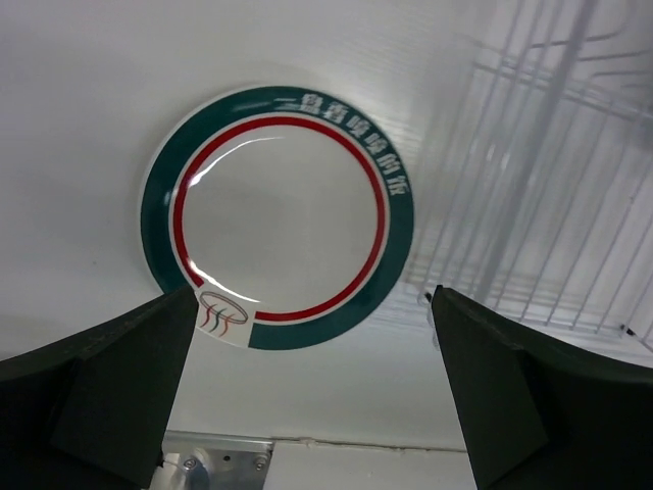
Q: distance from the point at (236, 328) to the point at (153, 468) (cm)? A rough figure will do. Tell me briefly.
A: Close to 20 centimeters.
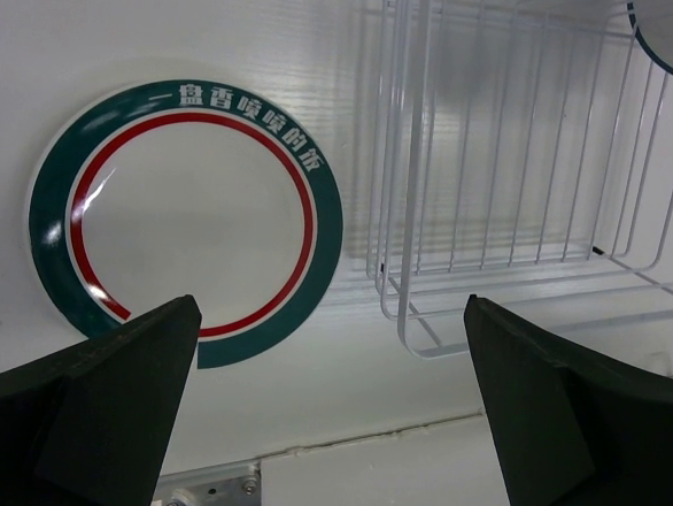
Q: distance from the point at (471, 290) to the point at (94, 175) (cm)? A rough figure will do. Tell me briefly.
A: Close to 31 centimeters.
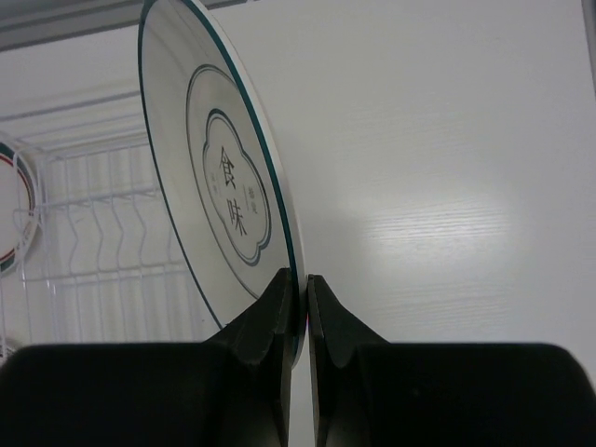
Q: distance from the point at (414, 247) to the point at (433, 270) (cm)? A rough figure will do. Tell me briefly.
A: Close to 3 centimeters.
